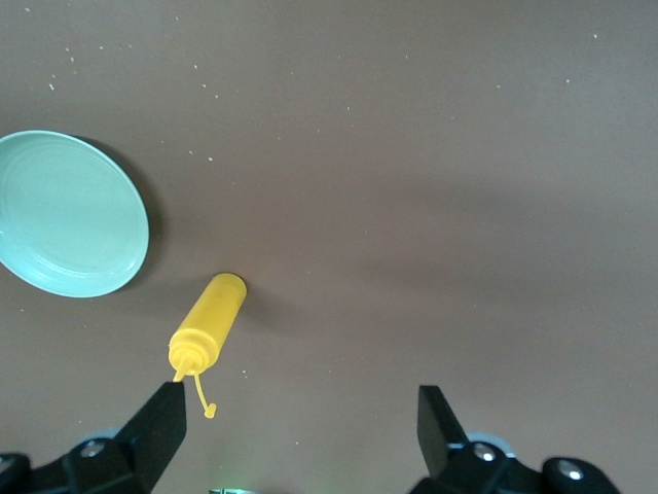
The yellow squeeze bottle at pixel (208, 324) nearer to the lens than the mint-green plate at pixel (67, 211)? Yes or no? yes
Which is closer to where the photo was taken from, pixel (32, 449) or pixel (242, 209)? pixel (242, 209)
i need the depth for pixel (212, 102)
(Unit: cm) 42.6
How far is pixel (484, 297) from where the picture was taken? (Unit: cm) 50.9
